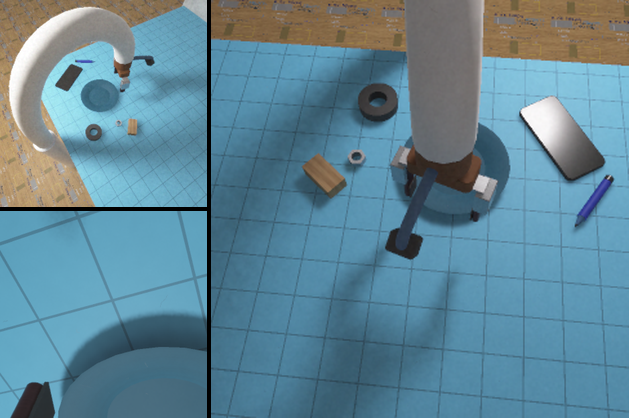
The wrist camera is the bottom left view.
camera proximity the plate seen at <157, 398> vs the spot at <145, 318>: The spot at <145, 318>
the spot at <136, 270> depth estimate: 17.7 cm
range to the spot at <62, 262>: 18.3 cm
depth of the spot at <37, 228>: 17.5 cm
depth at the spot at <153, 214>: 15.9 cm
